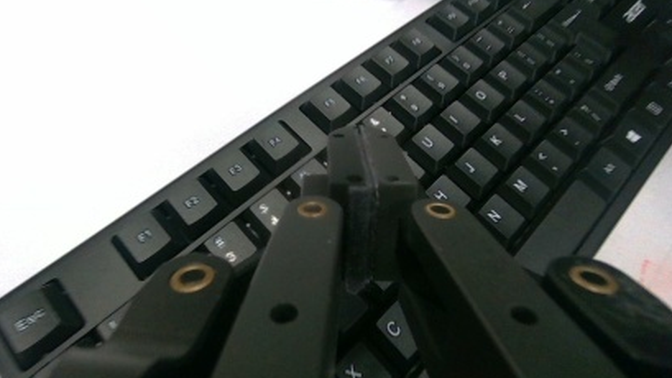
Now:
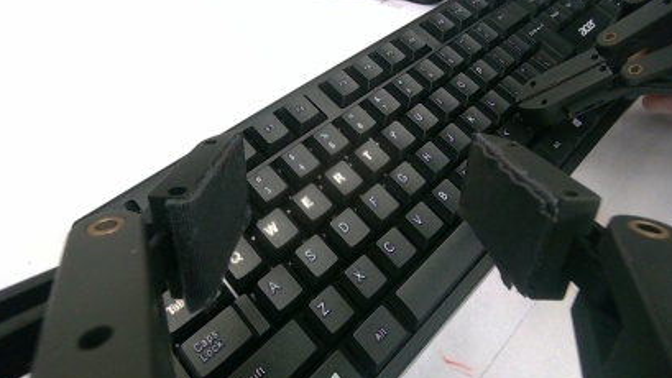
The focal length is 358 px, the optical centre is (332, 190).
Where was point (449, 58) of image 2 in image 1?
[464, 62]
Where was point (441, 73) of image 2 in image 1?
[455, 81]
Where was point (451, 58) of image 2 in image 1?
[466, 61]
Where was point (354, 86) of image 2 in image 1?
[344, 106]
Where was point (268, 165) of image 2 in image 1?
[233, 219]
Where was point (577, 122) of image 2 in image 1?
[633, 136]
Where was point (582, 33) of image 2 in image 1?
[628, 19]
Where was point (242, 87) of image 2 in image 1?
[210, 111]
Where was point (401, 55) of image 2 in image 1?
[404, 61]
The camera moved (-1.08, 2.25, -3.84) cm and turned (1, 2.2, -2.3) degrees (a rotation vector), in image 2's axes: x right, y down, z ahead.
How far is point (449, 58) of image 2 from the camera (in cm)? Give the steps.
Match in image 1: (464, 62)
Lens distortion: small
Corrected for the turn = (464, 62) rotated by (-1, -2.2, 2.3) degrees = (453, 76)
Parallax in y = 76 − 58 = 18 px
Pixels from centre = 76 − 190 = -114 px
Depth = (focal length × move down − pixels from centre × move ahead) ÷ parallax = (358 × 2.25 − (-114) × (-3.84)) ÷ 18 = (805.5 − 437.76) ÷ 18 = 367.74 ÷ 18 = 20.4 cm
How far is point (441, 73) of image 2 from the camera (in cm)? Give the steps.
Match in image 1: (455, 81)
Lens distortion: small
Corrected for the turn = (455, 81) rotated by (-1, -2.2, 2.3) degrees = (443, 94)
Parallax in y = 94 − 73 = 21 px
Pixels from centre = 94 − 190 = -96 px
Depth = (focal length × move down − pixels from centre × move ahead) ÷ parallax = (358 × 2.25 − (-96) × (-3.84)) ÷ 21 = (805.5 − 368.64) ÷ 21 = 436.86 ÷ 21 = 20.8 cm
